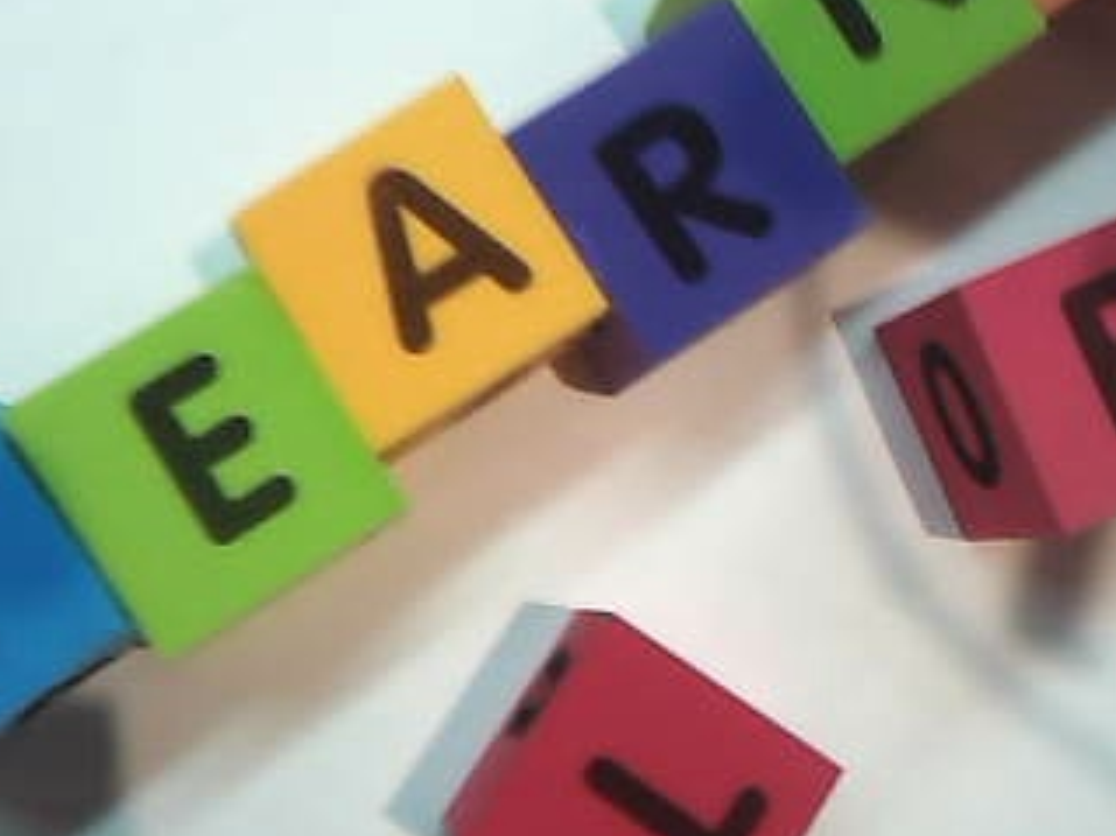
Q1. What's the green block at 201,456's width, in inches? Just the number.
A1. 1.9

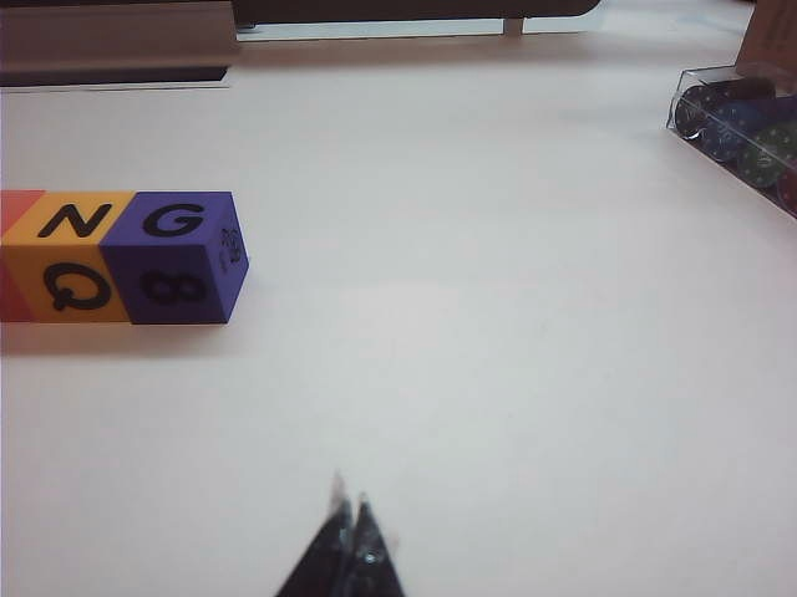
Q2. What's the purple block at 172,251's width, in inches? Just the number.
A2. 2.8

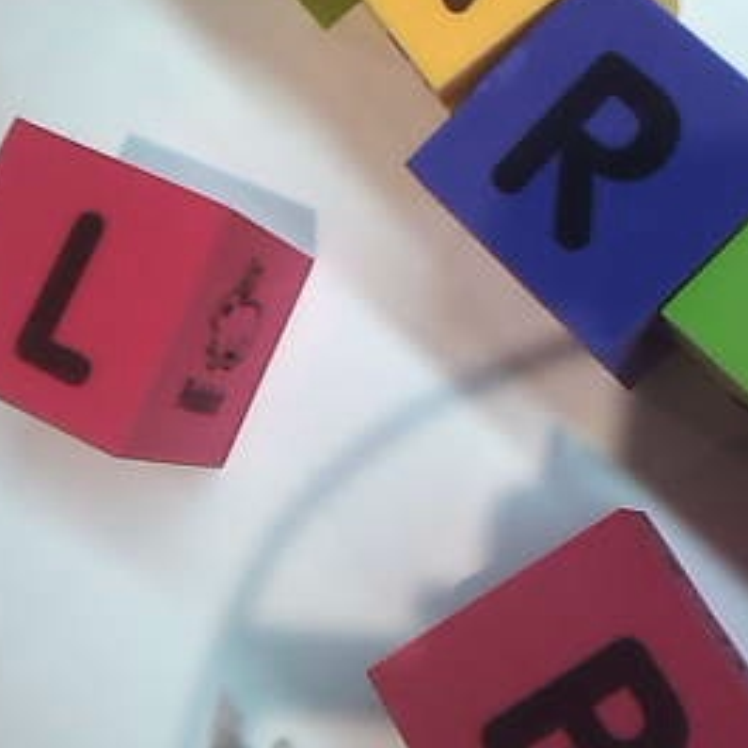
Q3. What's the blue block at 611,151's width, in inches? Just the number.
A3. 1.9

